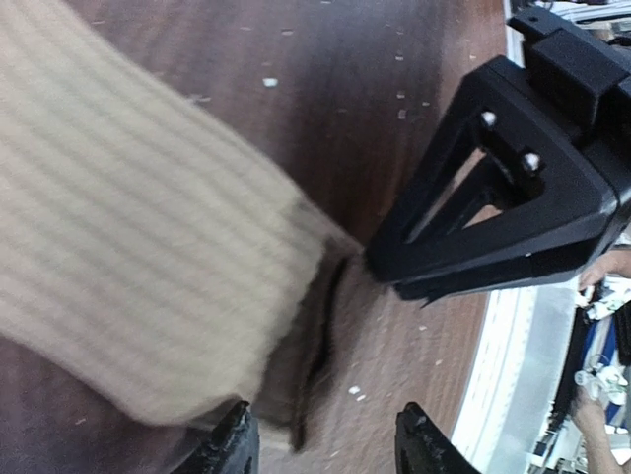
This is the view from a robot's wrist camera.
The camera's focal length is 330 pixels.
[request] How much more distant than the point at (x=422, y=218) is the point at (x=484, y=442)? Measure in metres.
[reply] About 0.142 m.
[request] So how far away from us is the point at (x=351, y=26) in this picture? Measure in metres.
[reply] About 0.119 m.
[request] Okay, the point at (x=251, y=354) versus the point at (x=376, y=430): which one's closer to the camera?
[reply] The point at (x=251, y=354).
[request] i need the depth for the point at (x=247, y=392)
Measure in metres.
[reply] About 0.100 m.
[request] what's the real distance the point at (x=251, y=354) to the point at (x=306, y=333)
Measure in metres.
[reply] About 0.021 m.
[request] what is distance of the point at (x=306, y=333) to the camera
Measure in metres.
[reply] About 0.113 m.
